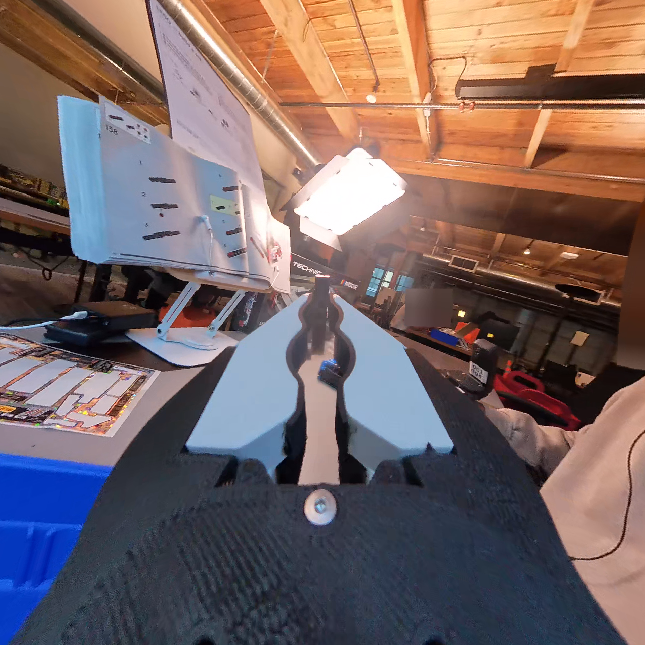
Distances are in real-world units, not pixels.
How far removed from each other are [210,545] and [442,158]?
5.028m

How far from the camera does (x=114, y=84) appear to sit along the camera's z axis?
3720 mm

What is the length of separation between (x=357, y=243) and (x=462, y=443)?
0.909 meters

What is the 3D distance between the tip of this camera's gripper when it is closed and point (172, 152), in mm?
415

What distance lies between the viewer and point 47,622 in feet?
0.133

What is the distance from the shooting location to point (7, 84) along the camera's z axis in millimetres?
2276

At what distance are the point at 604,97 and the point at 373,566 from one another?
3486 millimetres

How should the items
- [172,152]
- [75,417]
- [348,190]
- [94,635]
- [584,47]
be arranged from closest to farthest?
[94,635], [75,417], [172,152], [348,190], [584,47]

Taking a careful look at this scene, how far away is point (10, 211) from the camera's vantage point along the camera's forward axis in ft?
3.706

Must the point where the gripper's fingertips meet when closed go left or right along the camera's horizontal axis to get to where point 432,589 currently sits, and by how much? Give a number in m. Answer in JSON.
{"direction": "right", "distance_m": 0.017}

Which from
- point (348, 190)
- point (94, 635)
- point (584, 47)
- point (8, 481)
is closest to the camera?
point (94, 635)

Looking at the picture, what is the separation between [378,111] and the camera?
3.801 metres

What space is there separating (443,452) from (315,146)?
5.545 m

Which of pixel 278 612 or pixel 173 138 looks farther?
pixel 173 138

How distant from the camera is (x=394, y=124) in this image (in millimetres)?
3953

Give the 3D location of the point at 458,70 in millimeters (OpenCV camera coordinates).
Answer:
(1401, -2602, 2797)

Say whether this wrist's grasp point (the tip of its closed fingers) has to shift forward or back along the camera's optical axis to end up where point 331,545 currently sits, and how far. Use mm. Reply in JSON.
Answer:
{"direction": "back", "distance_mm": 107}

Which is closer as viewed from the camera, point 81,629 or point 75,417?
point 81,629

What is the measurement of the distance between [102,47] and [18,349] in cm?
424.8

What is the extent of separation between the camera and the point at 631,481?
0.953ft

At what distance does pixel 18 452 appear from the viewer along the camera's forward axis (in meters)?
0.218

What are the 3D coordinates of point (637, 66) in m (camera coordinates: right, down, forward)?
(2.582, -2.105, 2.221)

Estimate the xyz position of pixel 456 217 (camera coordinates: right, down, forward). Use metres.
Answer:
(1.981, -1.555, 3.994)

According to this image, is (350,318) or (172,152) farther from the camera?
(172,152)

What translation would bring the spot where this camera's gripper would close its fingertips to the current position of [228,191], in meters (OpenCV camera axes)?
(-0.168, -0.221, 0.334)

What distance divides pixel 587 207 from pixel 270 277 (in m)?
4.478

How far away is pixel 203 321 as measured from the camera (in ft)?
6.473
